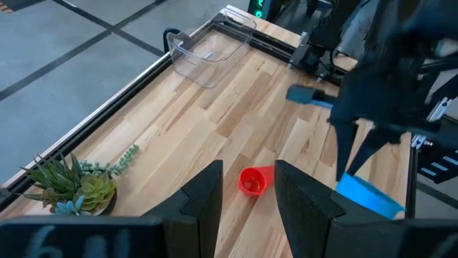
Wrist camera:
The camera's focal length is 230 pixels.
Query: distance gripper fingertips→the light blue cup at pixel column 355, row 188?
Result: approximately 187 millimetres
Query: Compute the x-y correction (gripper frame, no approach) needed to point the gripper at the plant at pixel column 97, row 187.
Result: 244 millimetres left / 175 millimetres down
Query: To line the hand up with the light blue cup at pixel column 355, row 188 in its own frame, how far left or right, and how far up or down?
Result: 122 millimetres right / 86 millimetres down
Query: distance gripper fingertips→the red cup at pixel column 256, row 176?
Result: approximately 420 millimetres
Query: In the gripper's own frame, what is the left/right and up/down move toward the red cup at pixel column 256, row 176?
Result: 46 millimetres right / 217 millimetres down
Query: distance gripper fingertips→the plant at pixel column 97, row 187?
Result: approximately 389 millimetres
